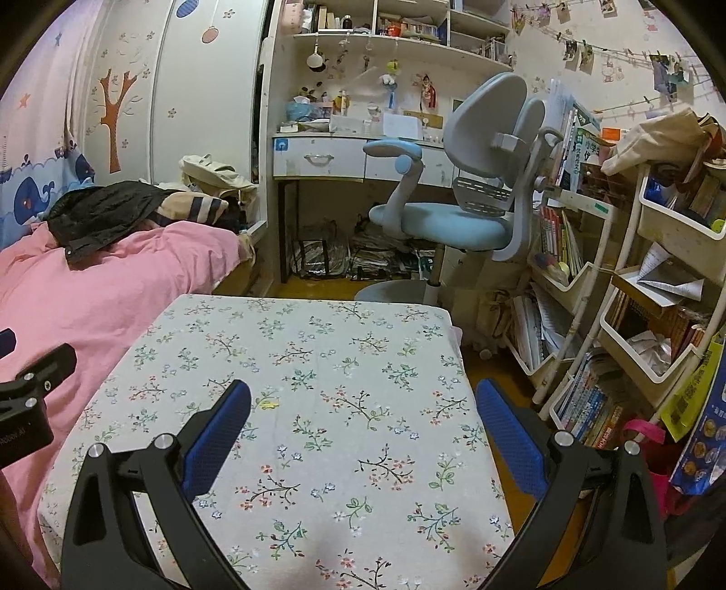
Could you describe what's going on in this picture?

A cluttered bedroom is seen from behind a pair of black gripper fingers with blue pads, facing a surface covered in a floral cloth. A pink-covered bed is on the left, a desk and swivel chair are at the back, and racks crammed with books and papers fill the right side. No people's faces are visible, and photos or cards hang from strings on the upper right wall.

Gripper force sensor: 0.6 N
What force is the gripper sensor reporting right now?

The gripper force sensor is reporting 0.6 N.

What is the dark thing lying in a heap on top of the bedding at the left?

It looks like a black jacket.

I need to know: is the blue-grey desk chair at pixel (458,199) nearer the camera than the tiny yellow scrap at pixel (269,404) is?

no

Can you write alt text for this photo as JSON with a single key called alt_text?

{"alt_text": "A gripper with blue pads over a floral tablecloth in a cluttered bedroom with a bed, a desk, a swivel chair and book racks"}

